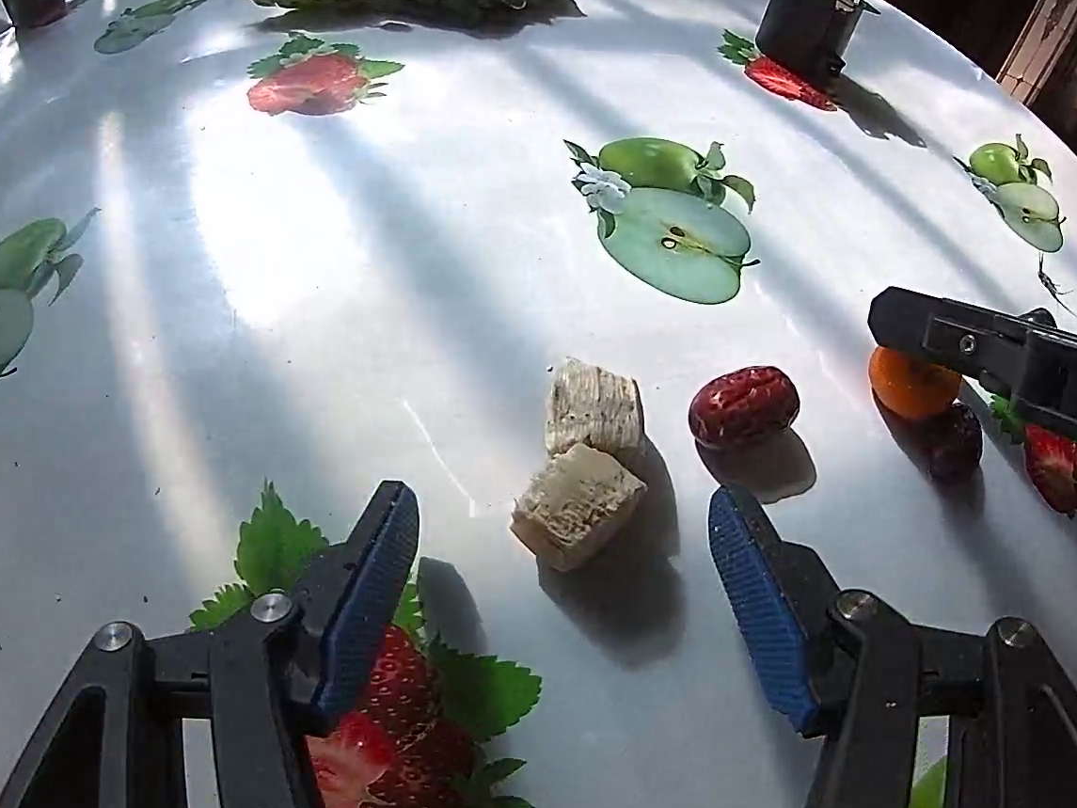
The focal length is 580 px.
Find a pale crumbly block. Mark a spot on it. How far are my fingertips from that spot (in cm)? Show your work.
Where the fingertips would meet: pixel (563, 489), depth ≈ 13.1 cm
Pale crumbly block: pixel (584, 496), depth ≈ 11.6 cm
Forward = object depth - fingertip depth = 11.6 - 13.1 = -1.5 cm
Right of the fingertips ≈ 0.4 cm
Down from the fingertips ≈ -0.2 cm
Straight-line distance = sqrt(forward^2 + right^2 + down^2) = sqrt((-1.5)^2 + 0.4^2 + (-0.2)^2) = 1.6 cm
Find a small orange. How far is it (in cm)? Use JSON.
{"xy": [908, 386], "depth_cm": 15.8}
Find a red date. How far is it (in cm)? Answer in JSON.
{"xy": [741, 407], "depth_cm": 14.5}
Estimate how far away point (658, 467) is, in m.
0.150
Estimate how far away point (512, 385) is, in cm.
15.8
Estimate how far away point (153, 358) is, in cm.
14.2
